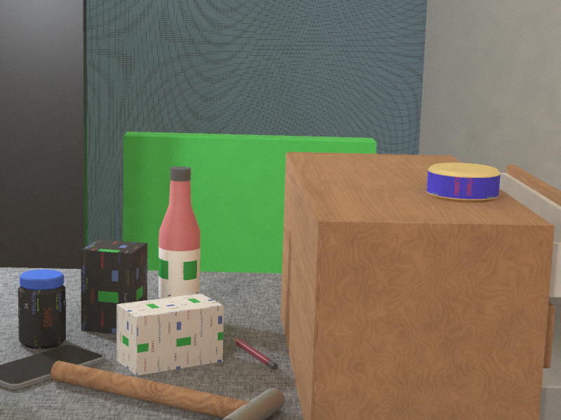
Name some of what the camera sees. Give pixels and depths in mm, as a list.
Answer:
- phone (43, 366): 1406 mm
- box (111, 281): 1559 mm

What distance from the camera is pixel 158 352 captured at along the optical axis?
1.42 metres

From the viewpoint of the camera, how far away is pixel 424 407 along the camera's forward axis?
47.14 inches

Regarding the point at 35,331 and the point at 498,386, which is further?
the point at 35,331

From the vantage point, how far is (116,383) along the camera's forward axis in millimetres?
1325

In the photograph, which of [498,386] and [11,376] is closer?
[498,386]

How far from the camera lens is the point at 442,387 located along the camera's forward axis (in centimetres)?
119.4

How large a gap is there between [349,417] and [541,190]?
1.538ft

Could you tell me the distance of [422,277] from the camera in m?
1.17

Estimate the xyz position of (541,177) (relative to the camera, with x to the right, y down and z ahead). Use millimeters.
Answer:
(1092, -137, 4643)

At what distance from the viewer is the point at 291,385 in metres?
1.39

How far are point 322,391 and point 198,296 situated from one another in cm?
35.1

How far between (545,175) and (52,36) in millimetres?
2604

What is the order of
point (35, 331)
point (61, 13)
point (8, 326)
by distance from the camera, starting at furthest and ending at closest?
1. point (61, 13)
2. point (8, 326)
3. point (35, 331)

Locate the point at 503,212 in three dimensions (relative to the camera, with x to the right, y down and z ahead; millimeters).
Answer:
(248, 3, 1232)

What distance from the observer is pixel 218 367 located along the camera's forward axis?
144.6 cm

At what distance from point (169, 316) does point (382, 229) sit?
376mm

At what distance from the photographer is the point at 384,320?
1175 millimetres
